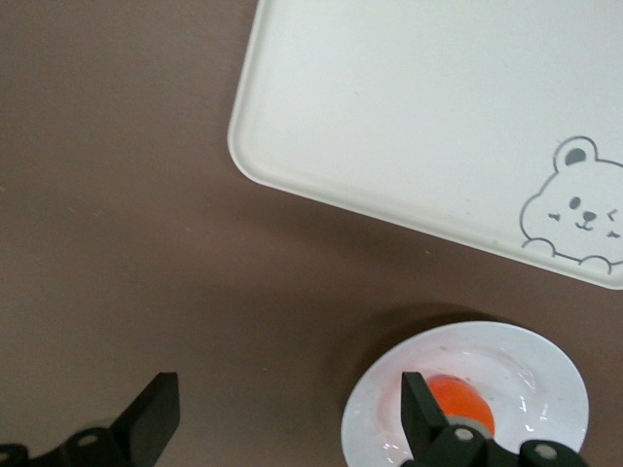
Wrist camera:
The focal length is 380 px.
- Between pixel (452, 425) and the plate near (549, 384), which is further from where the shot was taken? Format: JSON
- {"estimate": "plate near (549, 384)"}
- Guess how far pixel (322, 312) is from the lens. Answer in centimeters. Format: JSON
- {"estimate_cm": 34.4}
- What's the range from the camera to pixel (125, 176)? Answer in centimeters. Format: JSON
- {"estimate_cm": 31.0}
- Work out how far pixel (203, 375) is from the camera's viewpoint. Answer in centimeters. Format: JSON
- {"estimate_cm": 36.3}
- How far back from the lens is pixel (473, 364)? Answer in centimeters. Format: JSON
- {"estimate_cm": 34.2}
